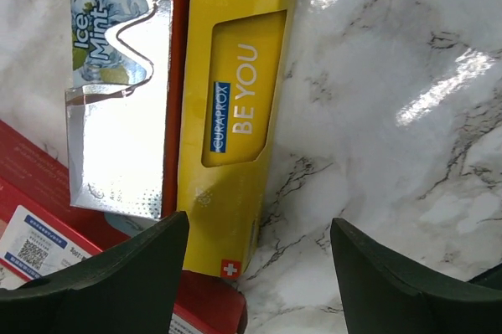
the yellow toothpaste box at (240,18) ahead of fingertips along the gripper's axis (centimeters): 6
